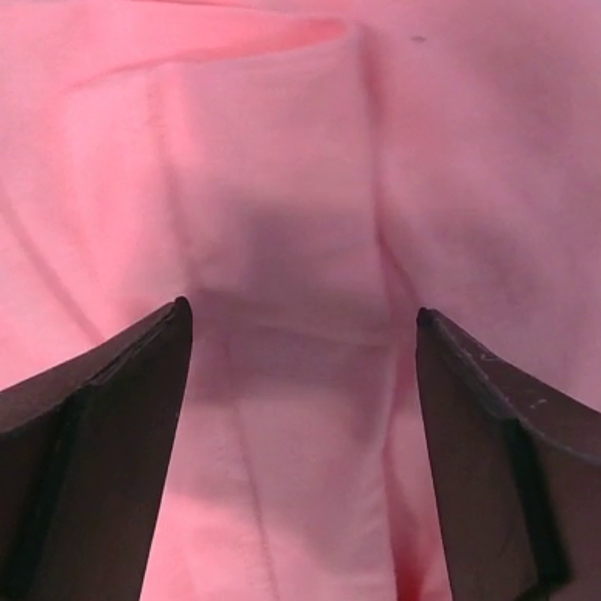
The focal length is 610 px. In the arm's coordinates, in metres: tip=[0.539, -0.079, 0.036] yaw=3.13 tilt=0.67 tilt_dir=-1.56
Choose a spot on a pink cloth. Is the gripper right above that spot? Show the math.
Pink cloth: pixel (319, 105)
Spot straight below the gripper: (302, 317)
Error right in the image ≈ 0.003 m
Error up in the image ≈ 0.051 m
Image right, in the arm's axes = (cos(yaw), sin(yaw)) = (cos(3.13), sin(3.13)) = (-1.000, 0.012)
Image up, in the arm's axes = (-sin(yaw), cos(yaw)) = (-0.012, -1.000)
Move = error right · image right + error up · image up = 0.003 · (-1.000, 0.012) + 0.051 · (-0.012, -1.000) = (-0.004, -0.051) m
Goal = tip + move = (0.539, -0.079) + (-0.004, -0.051) = (0.535, -0.130) m
Length of the move = √((-0.004)² + (-0.051)²) = 0.051 m
Lined up (within 0.02 m)? 0.051 ≥ 0.02, so no
